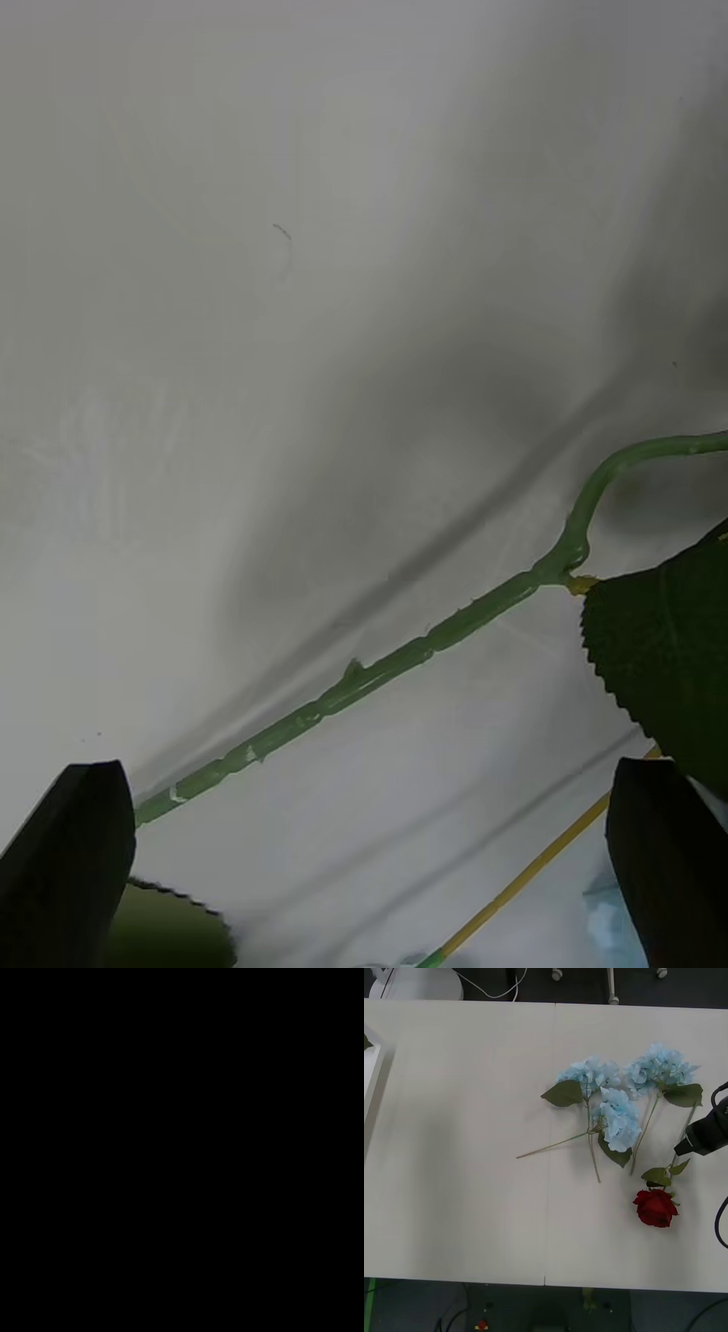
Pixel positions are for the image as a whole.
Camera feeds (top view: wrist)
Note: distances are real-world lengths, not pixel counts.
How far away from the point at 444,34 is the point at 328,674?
0.14m

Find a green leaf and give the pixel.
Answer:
(670,636)

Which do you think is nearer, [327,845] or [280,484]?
[280,484]

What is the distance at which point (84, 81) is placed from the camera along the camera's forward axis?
0.10 metres

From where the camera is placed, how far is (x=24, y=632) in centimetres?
14.4

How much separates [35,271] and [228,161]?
0.138 feet

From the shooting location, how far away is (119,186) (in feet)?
0.35

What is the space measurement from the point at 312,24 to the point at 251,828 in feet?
0.67

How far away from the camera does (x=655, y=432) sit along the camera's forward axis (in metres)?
0.14

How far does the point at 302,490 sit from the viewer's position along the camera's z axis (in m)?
0.14

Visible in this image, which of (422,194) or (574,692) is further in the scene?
(574,692)

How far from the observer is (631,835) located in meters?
0.09

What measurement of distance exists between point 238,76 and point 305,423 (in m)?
0.07

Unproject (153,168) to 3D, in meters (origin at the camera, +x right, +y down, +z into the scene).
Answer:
(-0.037, -0.058, 0.108)

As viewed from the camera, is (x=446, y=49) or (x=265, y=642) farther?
(x=265, y=642)

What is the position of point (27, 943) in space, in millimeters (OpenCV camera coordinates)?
(-40, 57, 73)

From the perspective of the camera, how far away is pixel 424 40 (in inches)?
4.15

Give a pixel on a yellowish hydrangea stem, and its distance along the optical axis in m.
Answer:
[526,873], 0.209 m

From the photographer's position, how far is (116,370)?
0.12 metres
